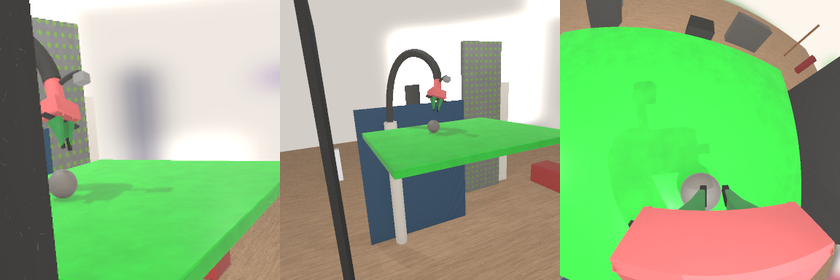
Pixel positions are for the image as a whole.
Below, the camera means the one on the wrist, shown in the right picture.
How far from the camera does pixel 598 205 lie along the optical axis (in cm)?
18.9

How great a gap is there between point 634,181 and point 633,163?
3.3 centimetres

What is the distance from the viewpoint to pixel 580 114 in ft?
0.696

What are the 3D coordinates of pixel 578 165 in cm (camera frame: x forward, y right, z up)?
(19.2, -22.7, -4.8)

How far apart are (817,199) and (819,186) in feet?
0.182

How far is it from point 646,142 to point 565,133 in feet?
0.597

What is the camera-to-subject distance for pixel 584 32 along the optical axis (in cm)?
24.5

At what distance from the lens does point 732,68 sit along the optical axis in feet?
1.196

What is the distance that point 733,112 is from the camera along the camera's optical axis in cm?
32.3

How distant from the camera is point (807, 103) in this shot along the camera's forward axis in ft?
1.603

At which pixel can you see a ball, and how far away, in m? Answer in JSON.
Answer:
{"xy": [694, 186], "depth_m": 0.195}

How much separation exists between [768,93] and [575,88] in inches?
20.55

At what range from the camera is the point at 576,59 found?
8.89 inches

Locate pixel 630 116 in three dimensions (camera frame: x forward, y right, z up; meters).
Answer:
(0.246, -0.134, 0.044)

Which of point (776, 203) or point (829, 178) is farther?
point (829, 178)

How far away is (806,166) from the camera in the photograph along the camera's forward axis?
48.0 cm

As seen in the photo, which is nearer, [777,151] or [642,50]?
[642,50]

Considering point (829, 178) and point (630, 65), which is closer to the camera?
point (630, 65)
